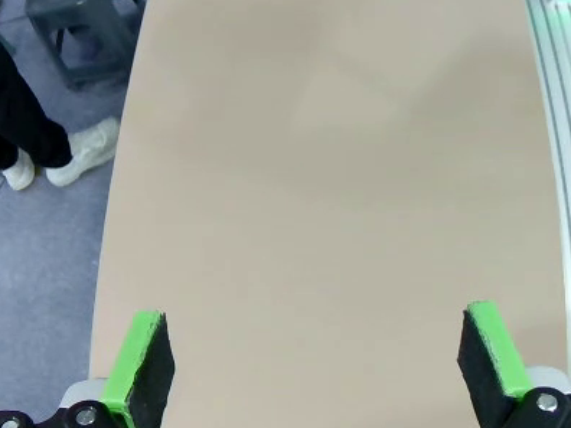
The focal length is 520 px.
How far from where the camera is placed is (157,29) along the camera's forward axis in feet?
2.50

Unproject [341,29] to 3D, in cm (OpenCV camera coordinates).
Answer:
(8.0, -26.9, 72.7)

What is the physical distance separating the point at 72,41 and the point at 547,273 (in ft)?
6.14

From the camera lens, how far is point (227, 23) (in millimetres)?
751

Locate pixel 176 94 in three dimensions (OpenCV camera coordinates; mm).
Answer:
(-157, -170, 725)

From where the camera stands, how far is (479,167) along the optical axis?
650 mm

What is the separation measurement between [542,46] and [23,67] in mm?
1864

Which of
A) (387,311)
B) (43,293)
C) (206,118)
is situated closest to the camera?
(387,311)

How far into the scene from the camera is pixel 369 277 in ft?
2.05

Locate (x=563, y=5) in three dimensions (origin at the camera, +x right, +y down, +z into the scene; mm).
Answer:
(539, -402, 860)

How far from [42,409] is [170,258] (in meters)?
1.21

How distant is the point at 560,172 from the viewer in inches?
30.58

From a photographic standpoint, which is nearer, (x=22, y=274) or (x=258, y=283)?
(x=258, y=283)

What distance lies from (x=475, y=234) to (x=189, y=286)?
36.4 centimetres

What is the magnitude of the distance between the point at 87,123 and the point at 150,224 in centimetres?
125.4

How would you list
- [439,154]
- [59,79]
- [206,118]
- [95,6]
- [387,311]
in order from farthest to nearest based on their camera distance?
[59,79] > [95,6] > [206,118] > [439,154] > [387,311]

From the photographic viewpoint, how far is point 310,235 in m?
0.65

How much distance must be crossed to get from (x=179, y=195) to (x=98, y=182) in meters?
1.13

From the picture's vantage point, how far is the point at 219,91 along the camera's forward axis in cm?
71.8

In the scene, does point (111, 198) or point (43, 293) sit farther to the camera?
point (43, 293)

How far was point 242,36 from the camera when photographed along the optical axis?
74.0 centimetres

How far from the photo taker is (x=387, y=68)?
702mm

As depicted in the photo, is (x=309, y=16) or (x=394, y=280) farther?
(x=309, y=16)
